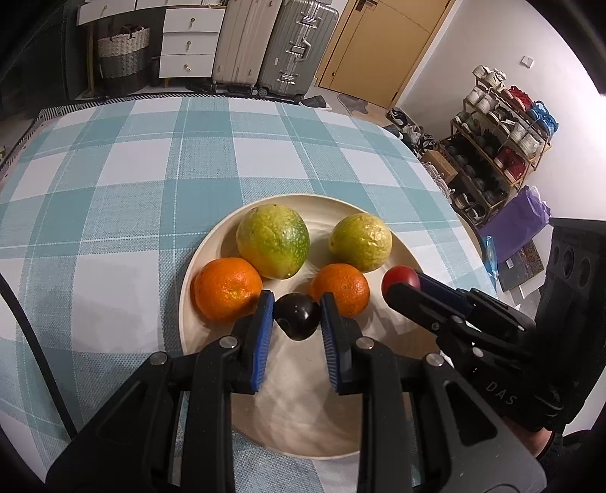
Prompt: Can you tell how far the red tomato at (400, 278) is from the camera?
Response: 16.0 cm.

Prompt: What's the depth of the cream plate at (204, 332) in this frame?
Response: 14.2 cm.

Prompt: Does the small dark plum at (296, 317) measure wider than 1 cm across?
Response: Yes.

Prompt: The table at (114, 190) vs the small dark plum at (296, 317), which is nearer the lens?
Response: The small dark plum.

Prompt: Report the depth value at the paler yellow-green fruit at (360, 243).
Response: 18.2 cm.

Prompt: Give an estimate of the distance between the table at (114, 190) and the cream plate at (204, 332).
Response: 18.0 cm.

